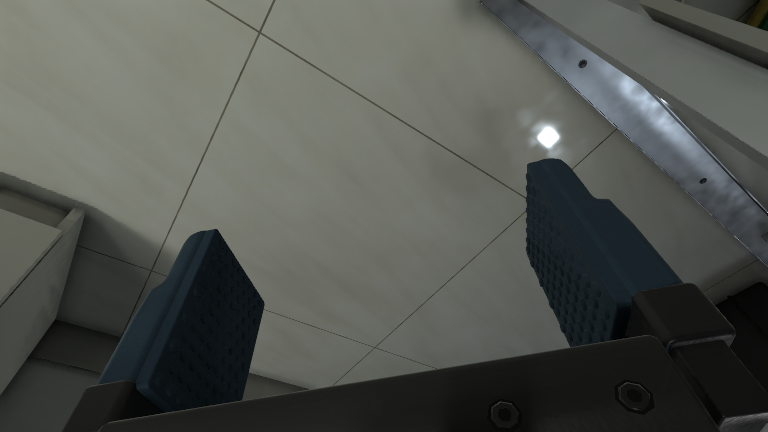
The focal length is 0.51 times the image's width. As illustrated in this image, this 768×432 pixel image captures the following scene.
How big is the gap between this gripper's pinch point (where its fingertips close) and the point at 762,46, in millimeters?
240

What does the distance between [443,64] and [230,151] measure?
0.400m

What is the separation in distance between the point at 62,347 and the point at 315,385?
0.659m

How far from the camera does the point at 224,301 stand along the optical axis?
12.0 centimetres

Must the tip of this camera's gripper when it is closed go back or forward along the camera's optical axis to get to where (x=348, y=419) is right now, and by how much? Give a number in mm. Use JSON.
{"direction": "back", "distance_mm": 70}

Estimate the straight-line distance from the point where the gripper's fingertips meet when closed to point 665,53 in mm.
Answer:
284

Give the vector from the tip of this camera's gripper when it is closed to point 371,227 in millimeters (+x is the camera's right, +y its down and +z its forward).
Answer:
(-25, 16, 713)

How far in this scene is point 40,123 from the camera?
667mm

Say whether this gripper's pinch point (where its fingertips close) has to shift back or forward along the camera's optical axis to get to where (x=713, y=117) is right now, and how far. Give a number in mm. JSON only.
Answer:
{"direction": "forward", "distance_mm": 105}

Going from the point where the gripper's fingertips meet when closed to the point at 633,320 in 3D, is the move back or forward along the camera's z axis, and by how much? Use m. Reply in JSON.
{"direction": "back", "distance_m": 0.056}

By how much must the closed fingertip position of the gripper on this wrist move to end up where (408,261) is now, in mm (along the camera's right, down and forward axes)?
(58, 96, 782)

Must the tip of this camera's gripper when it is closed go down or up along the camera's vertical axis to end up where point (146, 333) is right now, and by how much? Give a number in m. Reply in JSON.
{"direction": "down", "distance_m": 0.019}

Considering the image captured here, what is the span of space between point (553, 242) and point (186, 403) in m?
0.098

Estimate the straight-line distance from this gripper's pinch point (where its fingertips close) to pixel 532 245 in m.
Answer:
0.048

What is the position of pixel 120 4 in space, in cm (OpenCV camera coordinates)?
(-37.2, -29.9, 56.3)

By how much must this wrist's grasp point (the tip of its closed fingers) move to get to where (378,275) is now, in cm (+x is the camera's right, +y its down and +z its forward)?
(-1.2, 13.2, 80.7)

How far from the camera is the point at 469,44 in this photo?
0.619 m

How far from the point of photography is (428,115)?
2.265ft

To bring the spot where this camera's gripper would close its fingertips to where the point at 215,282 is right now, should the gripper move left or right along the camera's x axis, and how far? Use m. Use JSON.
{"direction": "left", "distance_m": 0.048}

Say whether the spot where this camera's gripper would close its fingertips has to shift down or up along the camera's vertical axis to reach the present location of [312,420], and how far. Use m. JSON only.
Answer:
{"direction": "down", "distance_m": 0.024}
